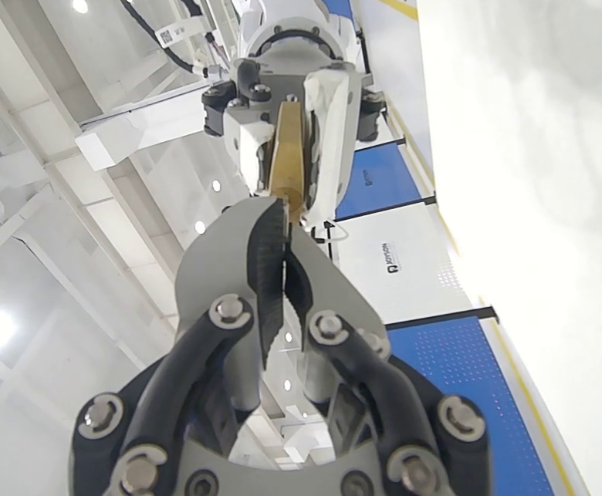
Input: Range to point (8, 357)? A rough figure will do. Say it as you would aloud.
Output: Two hundred fifty-seven centimetres.
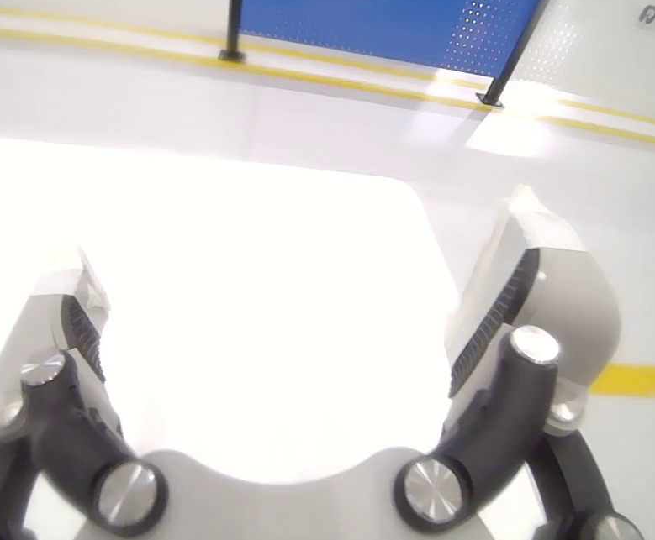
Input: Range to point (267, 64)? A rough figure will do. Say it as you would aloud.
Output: One hundred ninety-eight centimetres.
